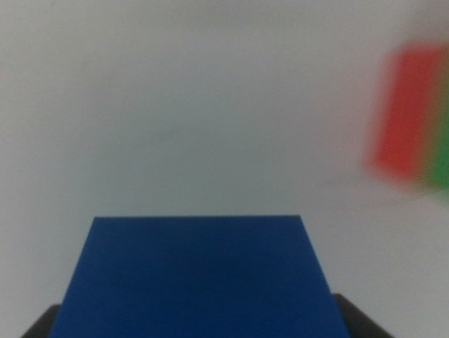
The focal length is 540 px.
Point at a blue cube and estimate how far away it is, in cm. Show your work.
Location: (200, 335)
Opposite edges: (57, 318), (341, 318)
Span in pixels = 341 − 57 = 284 px
Actual span ≈ 5.6 cm
Depth = focal length × actual span / span in pixels = 540 × 5.6 / 284 = 10.6 cm
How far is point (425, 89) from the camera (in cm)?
20.1
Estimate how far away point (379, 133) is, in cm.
24.2
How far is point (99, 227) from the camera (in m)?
0.143
